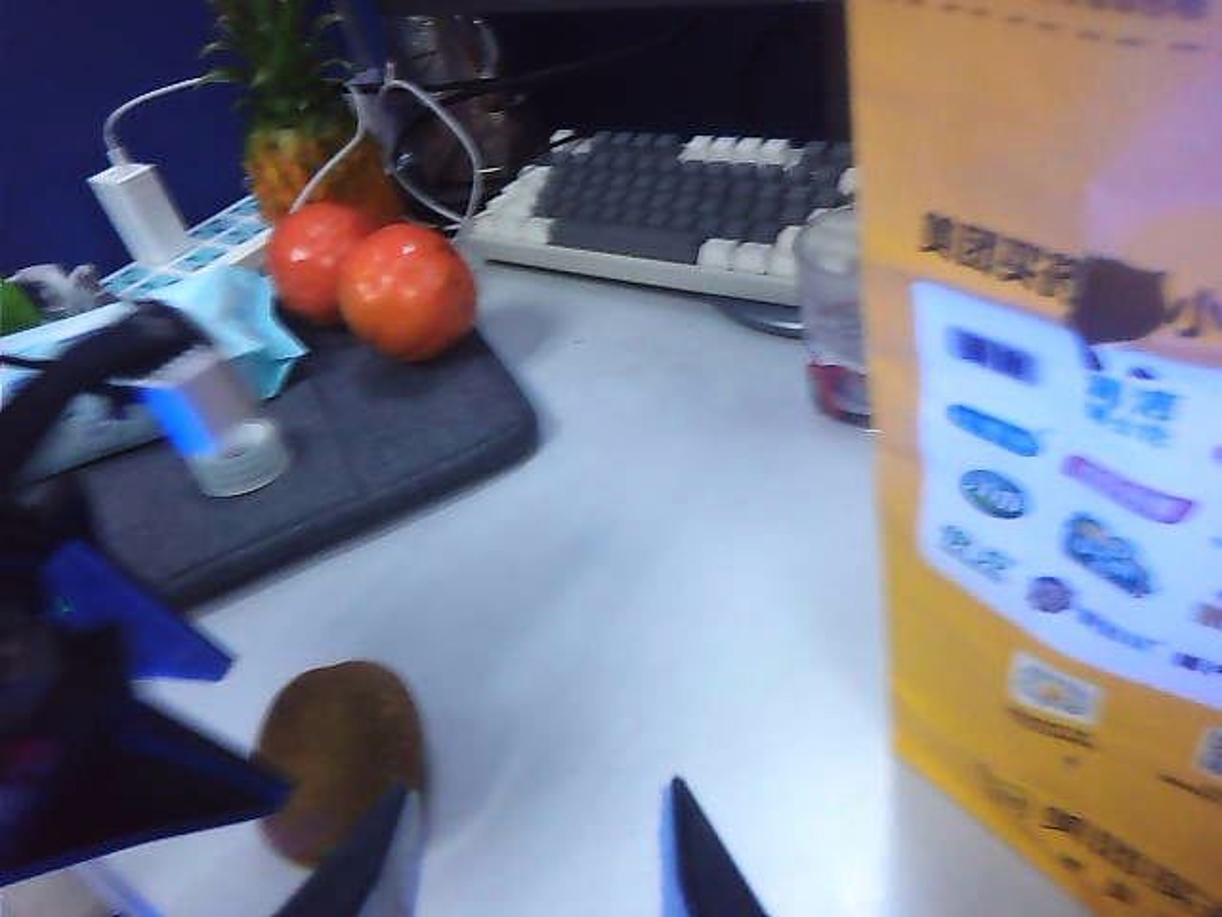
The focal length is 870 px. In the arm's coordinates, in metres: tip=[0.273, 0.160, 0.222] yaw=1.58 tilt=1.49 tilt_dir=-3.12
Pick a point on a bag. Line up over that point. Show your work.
Bag: at (1051, 480)
Spot straight below the gripper: below the image
Error right in the image ≈ 0.089 m
Error up in the image ≈ 0.086 m
Image right, in the arm's axes = (cos(yaw), sin(yaw)) = (cos(1.58), sin(1.58)) = (-0.009, 1.000)
Image up, in the arm's axes = (-sin(yaw), cos(yaw)) = (-1.000, -0.009)
Move = error right * image right + error up * image up = 0.089 * (-0.009, 1.000) + 0.086 * (-1.000, -0.009) = (-0.087, 0.088) m
Goal = tip + move = (0.273, 0.160) + (-0.087, 0.088) = (0.186, 0.248) m
Distance to move = sqrt((-0.087)^2 + 0.088^2) = 0.124 m
Already lined up (within 0.02 m)? 0.124 >= 0.02, so no
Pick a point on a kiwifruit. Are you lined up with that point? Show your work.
Kiwifruit: at (346, 755)
Spot straight below the gripper: below the image
Error right in the image ≈ -0.115 m
Error up in the image ≈ 0.120 m
Image right, in the arm's axes = (cos(yaw), sin(yaw)) = (cos(1.58), sin(1.58)) = (-0.009, 1.000)
Image up, in the arm's axes = (-sin(yaw), cos(yaw)) = (-1.000, -0.009)
Move = error right * image right + error up * image up = -0.115 * (-0.009, 1.000) + 0.120 * (-1.000, -0.009) = (-0.119, -0.116) m
Goal = tip + move = (0.273, 0.160) + (-0.119, -0.116) = (0.154, 0.044) m
Distance to move = sqrt((-0.119)^2 + (-0.116)^2) = 0.166 m
Lined up (within 0.02 m)? 0.166 >= 0.02, so no
